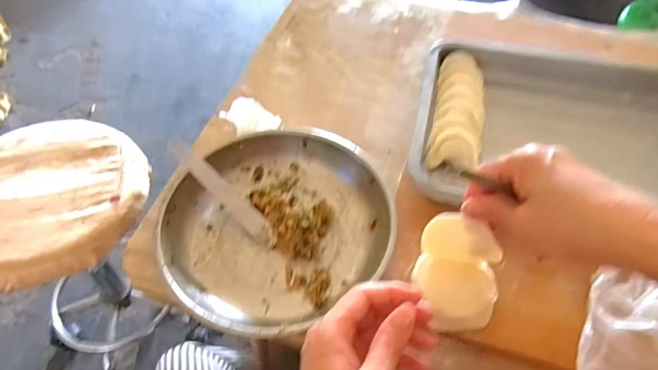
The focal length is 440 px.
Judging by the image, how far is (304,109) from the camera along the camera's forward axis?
1.872 feet

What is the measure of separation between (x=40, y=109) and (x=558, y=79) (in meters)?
1.589

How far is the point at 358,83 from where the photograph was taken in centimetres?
60.4

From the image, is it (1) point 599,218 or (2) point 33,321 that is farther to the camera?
(2) point 33,321

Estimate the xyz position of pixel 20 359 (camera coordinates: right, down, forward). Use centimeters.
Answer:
(-75.8, 42.9, 108.0)

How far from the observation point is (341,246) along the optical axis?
17.61 inches

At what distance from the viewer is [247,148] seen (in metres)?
0.490

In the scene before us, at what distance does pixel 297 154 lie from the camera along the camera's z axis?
0.500 metres

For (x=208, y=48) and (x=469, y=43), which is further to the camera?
(x=208, y=48)

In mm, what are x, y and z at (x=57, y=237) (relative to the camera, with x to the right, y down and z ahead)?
(-403, 79, 652)

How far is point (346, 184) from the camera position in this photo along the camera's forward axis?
1.575 feet

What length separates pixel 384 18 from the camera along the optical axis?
0.687 metres

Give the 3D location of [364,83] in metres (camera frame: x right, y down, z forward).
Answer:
(0.049, -0.139, 0.604)

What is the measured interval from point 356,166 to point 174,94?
4.111ft

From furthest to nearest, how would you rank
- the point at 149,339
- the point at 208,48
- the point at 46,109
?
the point at 208,48, the point at 46,109, the point at 149,339

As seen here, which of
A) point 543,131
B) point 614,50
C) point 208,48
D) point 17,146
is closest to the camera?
point 543,131

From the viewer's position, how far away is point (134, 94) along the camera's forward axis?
1.540 m

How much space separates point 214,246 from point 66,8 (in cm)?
166.8

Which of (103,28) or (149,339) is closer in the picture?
(149,339)

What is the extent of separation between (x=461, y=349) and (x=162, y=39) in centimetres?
170.5

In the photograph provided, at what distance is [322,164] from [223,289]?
169mm

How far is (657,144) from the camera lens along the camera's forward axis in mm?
498

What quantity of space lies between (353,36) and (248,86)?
18.8 centimetres
